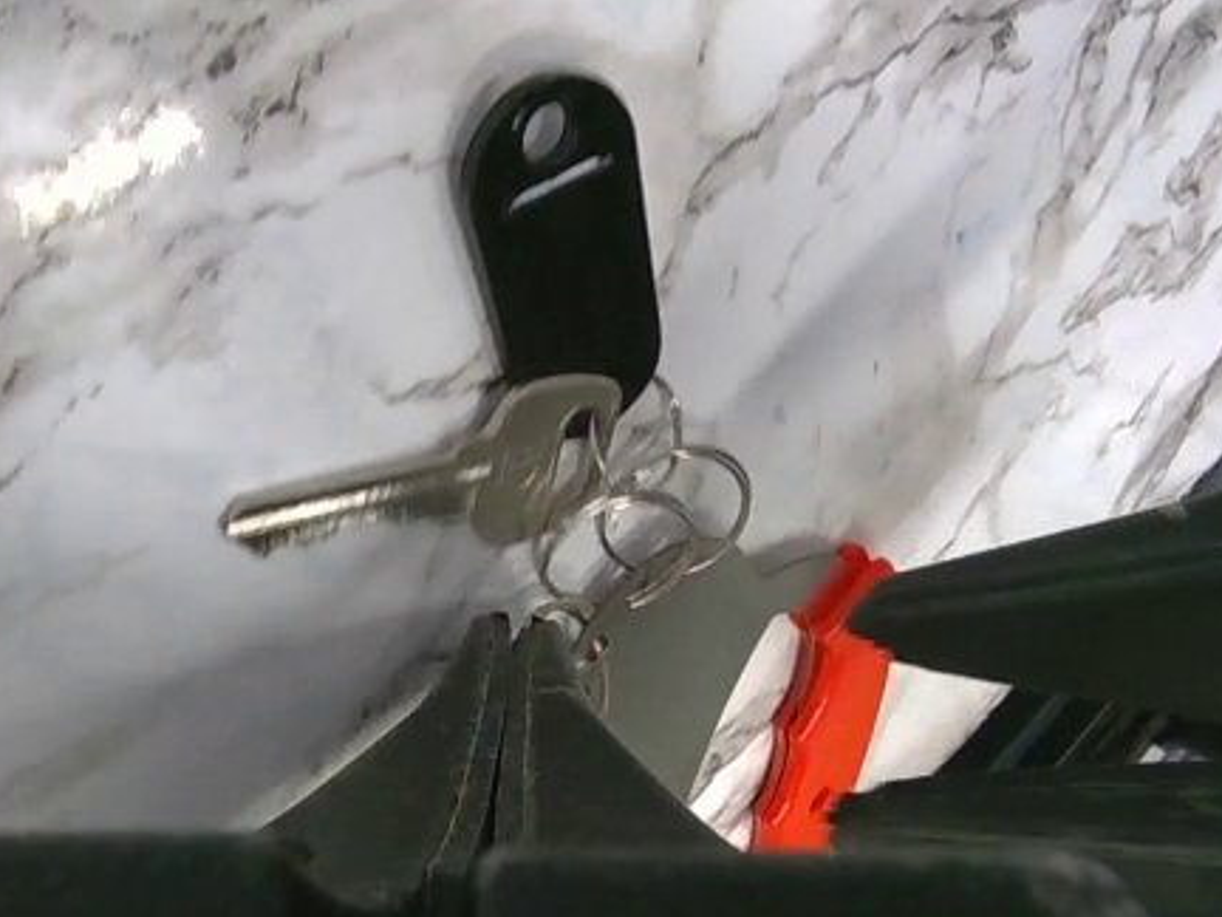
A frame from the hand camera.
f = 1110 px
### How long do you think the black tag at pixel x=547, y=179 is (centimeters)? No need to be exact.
I'd say 3 cm.

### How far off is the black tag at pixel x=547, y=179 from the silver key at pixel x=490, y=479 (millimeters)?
I'd say 38 mm.

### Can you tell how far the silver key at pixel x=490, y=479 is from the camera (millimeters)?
Estimated at 140 mm.

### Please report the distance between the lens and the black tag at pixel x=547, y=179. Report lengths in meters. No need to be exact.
Roughly 0.12 m from the viewpoint.

